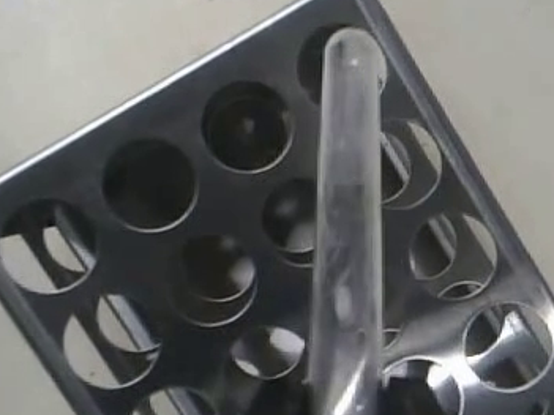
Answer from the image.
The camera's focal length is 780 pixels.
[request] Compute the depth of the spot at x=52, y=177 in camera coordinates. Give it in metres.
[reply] 0.180 metres
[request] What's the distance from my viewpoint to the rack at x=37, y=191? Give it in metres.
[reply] 0.180 metres
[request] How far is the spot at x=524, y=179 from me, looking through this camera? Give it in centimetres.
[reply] 27.1 centimetres
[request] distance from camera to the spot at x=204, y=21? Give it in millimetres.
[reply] 269 millimetres
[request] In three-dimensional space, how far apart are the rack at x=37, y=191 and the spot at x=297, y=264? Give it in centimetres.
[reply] 6.0 centimetres
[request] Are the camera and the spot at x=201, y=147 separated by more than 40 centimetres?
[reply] no
